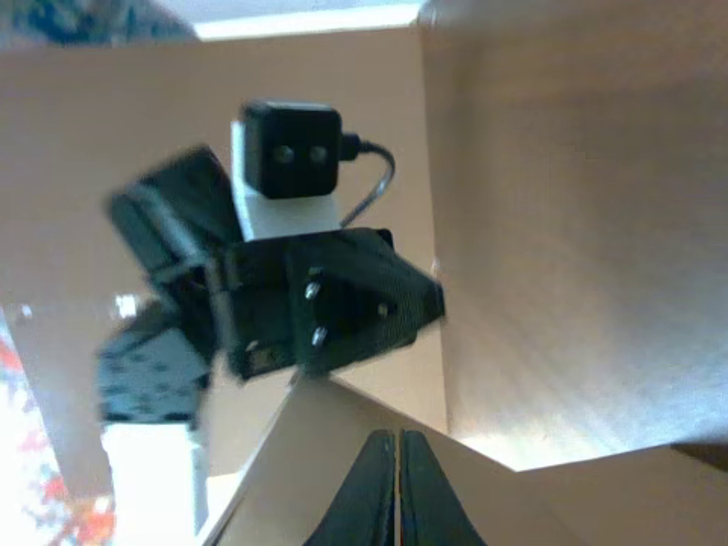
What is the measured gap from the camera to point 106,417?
1.017ft

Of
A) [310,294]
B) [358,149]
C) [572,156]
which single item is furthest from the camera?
[572,156]

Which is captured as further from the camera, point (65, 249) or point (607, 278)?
point (65, 249)

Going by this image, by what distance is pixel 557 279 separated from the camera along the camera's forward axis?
39.7 cm

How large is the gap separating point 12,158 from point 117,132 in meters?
0.166

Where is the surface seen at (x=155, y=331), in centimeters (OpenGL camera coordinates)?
(-12.1, -3.4, -29.6)

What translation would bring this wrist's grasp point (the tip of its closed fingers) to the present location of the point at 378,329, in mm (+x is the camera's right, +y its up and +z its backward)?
(0, 11, -111)

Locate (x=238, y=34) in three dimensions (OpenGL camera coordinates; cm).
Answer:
(-18.8, 36.2, -75.7)

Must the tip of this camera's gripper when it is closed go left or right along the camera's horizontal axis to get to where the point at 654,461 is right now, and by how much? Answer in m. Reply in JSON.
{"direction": "right", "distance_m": 0.148}

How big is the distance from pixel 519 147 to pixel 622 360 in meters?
0.213

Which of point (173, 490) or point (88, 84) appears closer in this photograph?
point (173, 490)

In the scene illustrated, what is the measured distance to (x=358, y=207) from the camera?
77.6cm

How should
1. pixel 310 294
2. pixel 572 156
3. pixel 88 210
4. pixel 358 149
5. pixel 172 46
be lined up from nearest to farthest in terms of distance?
pixel 310 294, pixel 358 149, pixel 572 156, pixel 172 46, pixel 88 210

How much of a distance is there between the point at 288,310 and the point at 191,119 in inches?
25.95

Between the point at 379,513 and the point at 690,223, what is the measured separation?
0.244m

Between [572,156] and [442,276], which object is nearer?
[572,156]

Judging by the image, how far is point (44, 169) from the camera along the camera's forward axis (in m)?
0.802

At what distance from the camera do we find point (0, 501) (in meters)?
2.644

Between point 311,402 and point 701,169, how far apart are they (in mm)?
213

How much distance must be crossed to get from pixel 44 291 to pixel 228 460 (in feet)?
1.471

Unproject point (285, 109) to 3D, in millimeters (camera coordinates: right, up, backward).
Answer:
(-35, 74, -224)

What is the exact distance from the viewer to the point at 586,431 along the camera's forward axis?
380 millimetres

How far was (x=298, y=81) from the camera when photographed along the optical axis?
78.5 cm

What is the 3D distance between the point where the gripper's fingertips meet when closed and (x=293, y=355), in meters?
0.145

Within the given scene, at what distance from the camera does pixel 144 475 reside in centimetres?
33.0

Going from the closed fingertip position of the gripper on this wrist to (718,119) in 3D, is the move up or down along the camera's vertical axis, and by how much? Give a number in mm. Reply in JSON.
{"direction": "up", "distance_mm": 105}

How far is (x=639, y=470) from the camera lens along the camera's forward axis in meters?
0.239
